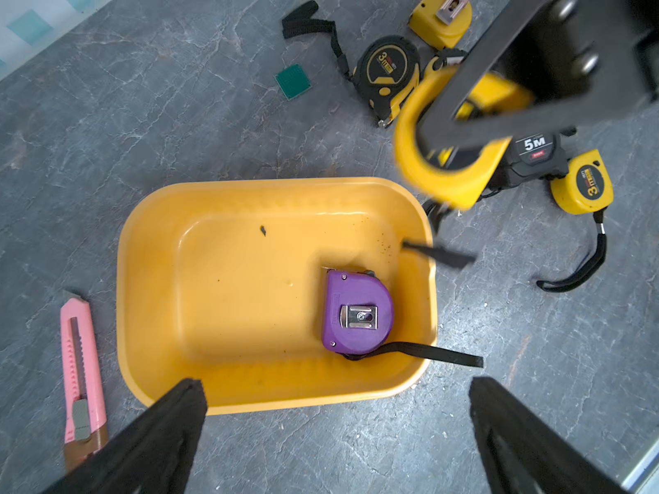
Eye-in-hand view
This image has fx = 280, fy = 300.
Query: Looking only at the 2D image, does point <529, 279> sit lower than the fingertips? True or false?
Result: False.
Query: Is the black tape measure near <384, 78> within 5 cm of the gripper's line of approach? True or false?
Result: false
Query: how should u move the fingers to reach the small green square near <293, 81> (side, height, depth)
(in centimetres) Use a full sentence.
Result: Measured from the fingertips in the gripper frame, the small green square near <293, 81> lies 3.8 cm left, 9.8 cm up and 26.8 cm forward.
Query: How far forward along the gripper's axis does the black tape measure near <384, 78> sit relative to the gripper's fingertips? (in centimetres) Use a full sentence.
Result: The fingertips would come level with the black tape measure near <384, 78> after a forward move of 24.5 cm.
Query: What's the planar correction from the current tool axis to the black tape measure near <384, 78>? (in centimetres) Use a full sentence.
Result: To line the gripper up with the black tape measure near <384, 78> in its own frame, it should move 5.3 cm right and 10.0 cm up.
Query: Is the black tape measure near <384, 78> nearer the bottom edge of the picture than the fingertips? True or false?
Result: False.
